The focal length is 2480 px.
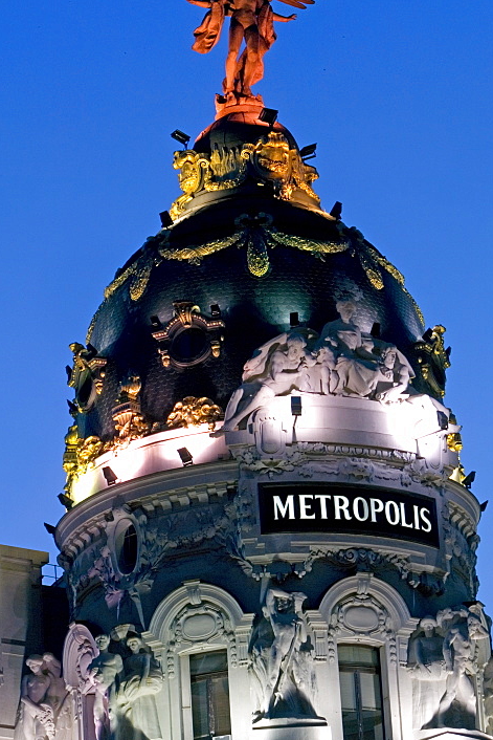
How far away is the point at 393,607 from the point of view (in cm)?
6077

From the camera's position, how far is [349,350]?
62.4 meters

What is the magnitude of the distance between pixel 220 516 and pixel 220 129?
503 inches

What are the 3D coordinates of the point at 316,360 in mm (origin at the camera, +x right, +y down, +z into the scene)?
(1756, -249, 62109)

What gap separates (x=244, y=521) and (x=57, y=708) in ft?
26.9

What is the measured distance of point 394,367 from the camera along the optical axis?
206 feet

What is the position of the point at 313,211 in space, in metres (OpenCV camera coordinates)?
(1.81, -4.30, 67.17)

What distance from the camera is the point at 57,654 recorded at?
67.9 meters

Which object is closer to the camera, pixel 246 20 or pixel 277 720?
pixel 277 720

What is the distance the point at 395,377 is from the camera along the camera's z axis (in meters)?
62.9

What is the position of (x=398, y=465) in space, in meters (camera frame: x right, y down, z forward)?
(3.79, 2.39, 61.93)

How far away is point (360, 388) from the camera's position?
62158 millimetres

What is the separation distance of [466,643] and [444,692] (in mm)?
1317

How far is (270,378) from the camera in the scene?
61.9 m

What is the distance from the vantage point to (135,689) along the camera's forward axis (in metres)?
60.2

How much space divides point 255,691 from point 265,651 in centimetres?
104

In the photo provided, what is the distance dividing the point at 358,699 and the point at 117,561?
7.11 metres

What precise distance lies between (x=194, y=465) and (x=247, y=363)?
295 cm

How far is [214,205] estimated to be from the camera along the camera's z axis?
67019mm
